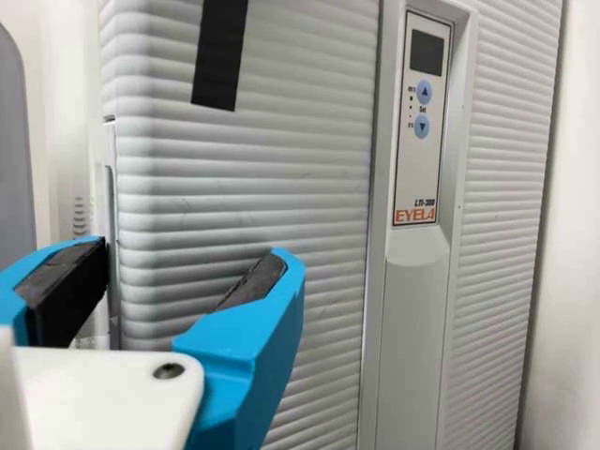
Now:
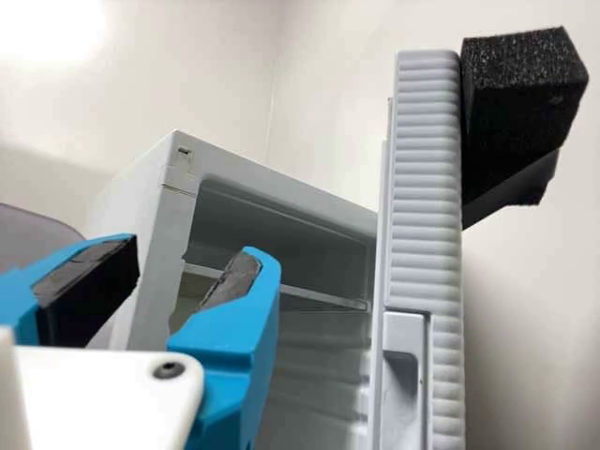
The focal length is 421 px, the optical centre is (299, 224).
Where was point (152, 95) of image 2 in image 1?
out of view
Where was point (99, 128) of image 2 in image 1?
out of view
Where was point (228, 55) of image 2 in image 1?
out of view
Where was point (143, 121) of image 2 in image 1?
out of view
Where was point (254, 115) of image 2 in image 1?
out of view
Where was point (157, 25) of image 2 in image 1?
out of view
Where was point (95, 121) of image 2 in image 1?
out of view
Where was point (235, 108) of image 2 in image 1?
out of view
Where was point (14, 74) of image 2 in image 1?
out of view
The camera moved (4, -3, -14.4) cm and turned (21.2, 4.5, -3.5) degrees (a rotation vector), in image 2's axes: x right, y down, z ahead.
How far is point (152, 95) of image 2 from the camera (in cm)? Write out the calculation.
Match in image 1: out of view, so can't triangulate
Estimated depth ≈ 67.7 cm
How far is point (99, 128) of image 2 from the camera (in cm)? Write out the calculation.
Match in image 1: out of view, so can't triangulate
Estimated depth ≈ 63.4 cm
